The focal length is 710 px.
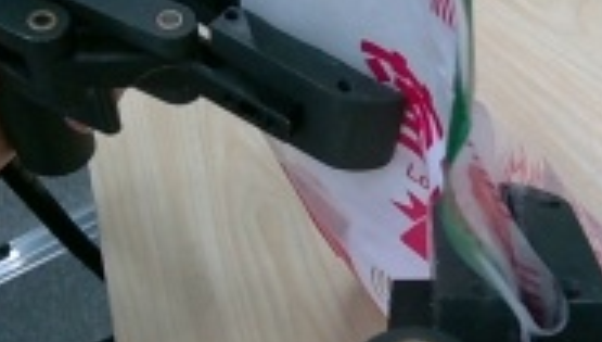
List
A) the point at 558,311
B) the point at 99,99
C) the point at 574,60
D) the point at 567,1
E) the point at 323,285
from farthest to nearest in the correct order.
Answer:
1. the point at 567,1
2. the point at 574,60
3. the point at 323,285
4. the point at 99,99
5. the point at 558,311

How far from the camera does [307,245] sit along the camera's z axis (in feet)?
0.933

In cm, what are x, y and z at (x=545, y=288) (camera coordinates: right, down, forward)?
(2.8, 1.4, 7.8)

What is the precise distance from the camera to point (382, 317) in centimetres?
24.5

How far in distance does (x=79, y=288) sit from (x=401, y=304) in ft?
4.324

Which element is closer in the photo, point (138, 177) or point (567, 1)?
point (567, 1)

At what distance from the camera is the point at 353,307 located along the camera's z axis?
0.834 ft

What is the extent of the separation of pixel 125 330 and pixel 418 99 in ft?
0.657

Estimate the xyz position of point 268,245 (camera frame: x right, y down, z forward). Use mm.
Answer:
(-12, 31, 293)

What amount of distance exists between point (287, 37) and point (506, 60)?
0.201 metres

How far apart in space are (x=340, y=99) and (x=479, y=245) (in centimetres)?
5.6

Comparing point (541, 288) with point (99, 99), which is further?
point (99, 99)

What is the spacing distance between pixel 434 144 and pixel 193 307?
0.177m

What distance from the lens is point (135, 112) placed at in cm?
39.8

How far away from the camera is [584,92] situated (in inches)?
11.09

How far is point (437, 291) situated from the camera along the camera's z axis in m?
0.078

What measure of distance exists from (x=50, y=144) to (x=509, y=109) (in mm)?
175

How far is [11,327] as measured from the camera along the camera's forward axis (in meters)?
1.325

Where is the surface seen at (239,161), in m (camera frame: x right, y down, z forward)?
(-0.026, -0.004, 0.337)

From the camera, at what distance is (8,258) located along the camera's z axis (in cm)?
145.8

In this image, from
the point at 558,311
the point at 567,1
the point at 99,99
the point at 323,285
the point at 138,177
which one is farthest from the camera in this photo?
the point at 138,177

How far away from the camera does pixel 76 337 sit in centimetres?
125.0
